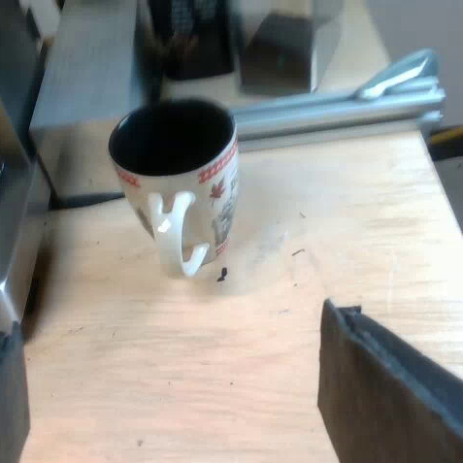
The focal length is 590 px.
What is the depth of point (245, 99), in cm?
55.2
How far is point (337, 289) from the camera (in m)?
0.393
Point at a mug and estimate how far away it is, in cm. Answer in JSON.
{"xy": [181, 183], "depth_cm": 35.4}
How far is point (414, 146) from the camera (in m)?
0.475
